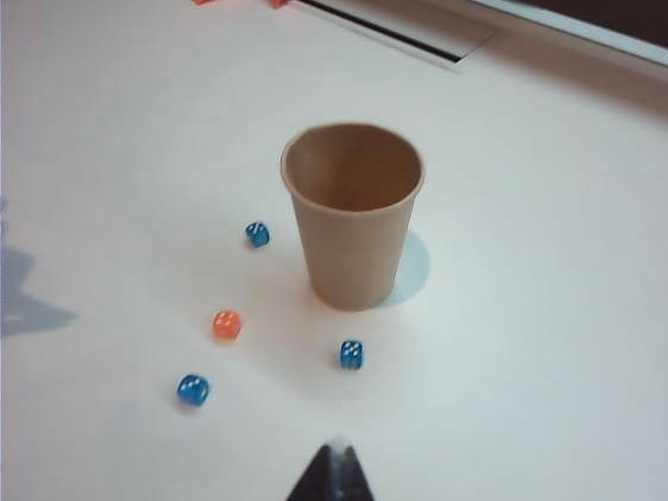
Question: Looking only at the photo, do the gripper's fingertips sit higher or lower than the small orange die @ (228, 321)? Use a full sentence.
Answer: The gripper's fingertips are lower in the photo.

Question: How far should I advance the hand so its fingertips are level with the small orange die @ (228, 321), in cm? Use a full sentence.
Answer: The gripper's remaining advance to be level with the small orange die @ (228, 321) is 16.8 cm.

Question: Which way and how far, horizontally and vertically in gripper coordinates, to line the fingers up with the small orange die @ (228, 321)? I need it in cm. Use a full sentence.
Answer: To line the gripper up with the small orange die @ (228, 321) in its own frame, it should move 8.3 cm left and 11.5 cm down.

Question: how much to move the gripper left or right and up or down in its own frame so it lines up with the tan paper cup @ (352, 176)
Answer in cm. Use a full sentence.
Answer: The in-plane displacement from the gripper axis to the tan paper cup @ (352, 176) amounts to 1.6 cm left and 5.3 cm down.

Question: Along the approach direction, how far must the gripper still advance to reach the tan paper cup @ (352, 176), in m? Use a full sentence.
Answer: The forward offset of the tan paper cup @ (352, 176) from the gripper's fingertips along the approach axis is 0.226 m.

